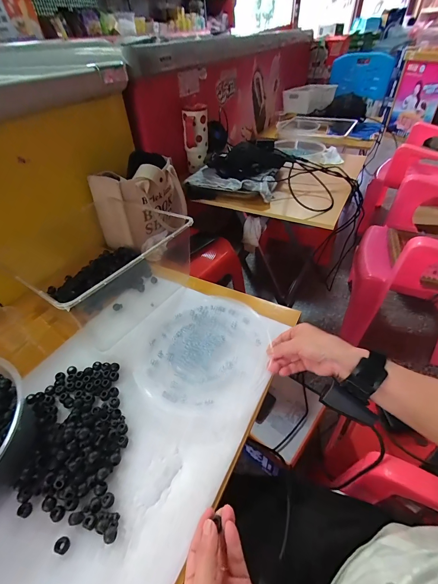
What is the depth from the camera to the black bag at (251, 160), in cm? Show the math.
Opposite edges: (222, 178), (294, 156)
Actual size parallel to the image plane ≈ 27.5 cm
Size in the image = √((294 − 222)² + (178 − 156)²) = 75 px
Focal length ≈ 280 px
Depth = focal length × actual size ÷ size in the image = 280 × 27.5 ÷ 75 = 102.7 cm
